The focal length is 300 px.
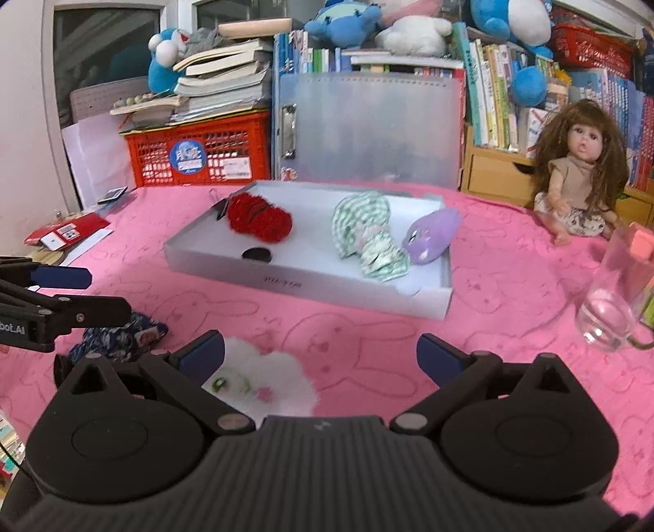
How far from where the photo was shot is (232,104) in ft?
1.614

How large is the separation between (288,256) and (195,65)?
1.482ft

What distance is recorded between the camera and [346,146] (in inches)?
20.36

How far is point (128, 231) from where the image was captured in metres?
0.430

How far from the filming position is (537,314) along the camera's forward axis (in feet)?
0.805

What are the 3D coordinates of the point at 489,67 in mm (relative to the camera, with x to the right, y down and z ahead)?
(318, -373, 435)

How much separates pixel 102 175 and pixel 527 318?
2.681 feet

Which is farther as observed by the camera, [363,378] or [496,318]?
[496,318]

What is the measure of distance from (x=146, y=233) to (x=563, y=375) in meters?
0.504

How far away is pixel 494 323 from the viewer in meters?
0.241

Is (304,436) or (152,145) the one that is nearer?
(304,436)

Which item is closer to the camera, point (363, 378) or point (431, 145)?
point (363, 378)

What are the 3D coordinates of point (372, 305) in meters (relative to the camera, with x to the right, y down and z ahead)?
(0.042, 0.038, 0.260)

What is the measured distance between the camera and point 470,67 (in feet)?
1.409

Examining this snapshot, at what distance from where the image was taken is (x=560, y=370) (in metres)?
0.066

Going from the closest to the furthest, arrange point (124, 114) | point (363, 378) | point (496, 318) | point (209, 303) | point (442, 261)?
1. point (363, 378)
2. point (496, 318)
3. point (209, 303)
4. point (442, 261)
5. point (124, 114)

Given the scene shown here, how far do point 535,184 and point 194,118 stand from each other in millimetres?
668

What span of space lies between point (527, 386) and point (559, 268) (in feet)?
1.162

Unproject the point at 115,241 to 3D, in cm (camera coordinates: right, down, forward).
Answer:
(-33.2, -3.1, 40.5)

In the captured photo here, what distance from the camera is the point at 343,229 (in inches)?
11.77

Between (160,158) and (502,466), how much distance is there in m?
0.759

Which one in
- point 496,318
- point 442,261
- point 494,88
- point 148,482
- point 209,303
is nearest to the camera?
point 148,482

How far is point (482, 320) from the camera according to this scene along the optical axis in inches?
9.69
